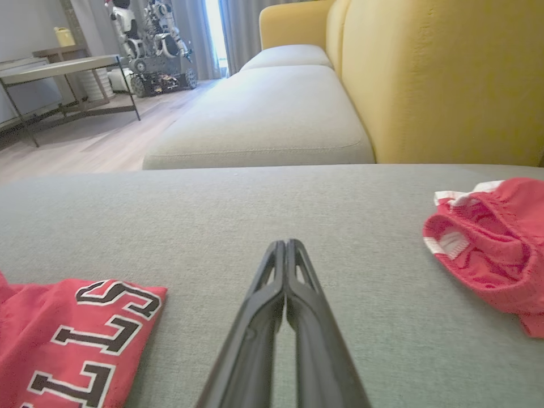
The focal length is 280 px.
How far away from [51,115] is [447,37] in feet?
10.867

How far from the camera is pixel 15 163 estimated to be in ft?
5.770

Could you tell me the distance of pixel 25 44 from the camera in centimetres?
248.3

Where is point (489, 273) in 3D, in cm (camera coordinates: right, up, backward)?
(16.7, -5.3, -20.1)

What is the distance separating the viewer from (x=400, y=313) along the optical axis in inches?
7.92

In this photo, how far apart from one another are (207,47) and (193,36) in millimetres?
188

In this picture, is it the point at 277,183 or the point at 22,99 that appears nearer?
the point at 277,183

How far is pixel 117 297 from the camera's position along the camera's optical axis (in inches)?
7.87

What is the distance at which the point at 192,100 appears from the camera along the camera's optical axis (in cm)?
276.3

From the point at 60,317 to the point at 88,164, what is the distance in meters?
1.690

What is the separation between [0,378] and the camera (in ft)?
0.539

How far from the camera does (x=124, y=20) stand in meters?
3.163

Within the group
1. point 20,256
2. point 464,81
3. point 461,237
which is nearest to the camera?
point 461,237

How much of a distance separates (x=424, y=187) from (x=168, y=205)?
329mm

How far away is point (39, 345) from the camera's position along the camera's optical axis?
0.180 meters

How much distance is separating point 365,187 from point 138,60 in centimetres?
348.6

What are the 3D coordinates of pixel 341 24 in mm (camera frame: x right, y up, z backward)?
(351, 907, -1453)

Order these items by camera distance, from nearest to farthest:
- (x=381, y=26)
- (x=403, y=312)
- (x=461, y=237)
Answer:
(x=403, y=312), (x=461, y=237), (x=381, y=26)

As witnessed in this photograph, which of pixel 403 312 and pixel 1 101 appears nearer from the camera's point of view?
pixel 403 312

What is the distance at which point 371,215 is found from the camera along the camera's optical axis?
0.303 meters

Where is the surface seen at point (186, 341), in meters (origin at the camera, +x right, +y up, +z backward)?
(-0.064, -0.103, -0.203)

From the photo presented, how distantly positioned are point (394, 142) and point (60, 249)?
1.901 ft

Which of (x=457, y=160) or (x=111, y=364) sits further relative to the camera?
(x=457, y=160)
